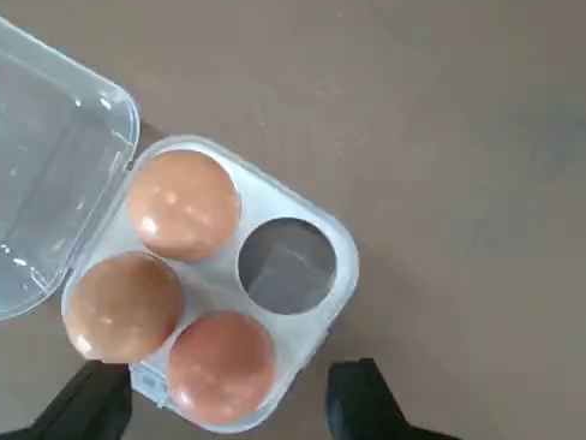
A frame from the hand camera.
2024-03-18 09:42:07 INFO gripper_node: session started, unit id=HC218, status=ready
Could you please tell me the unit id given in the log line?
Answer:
HC218
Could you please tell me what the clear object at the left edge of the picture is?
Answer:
A transparent plastic lid
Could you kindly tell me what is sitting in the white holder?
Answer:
Three brown eggs
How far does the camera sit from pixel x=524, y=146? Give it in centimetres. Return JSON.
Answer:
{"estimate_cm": 22.2}
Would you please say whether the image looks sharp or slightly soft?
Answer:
Slightly soft
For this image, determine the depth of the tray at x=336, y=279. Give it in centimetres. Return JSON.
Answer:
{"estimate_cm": 19.2}
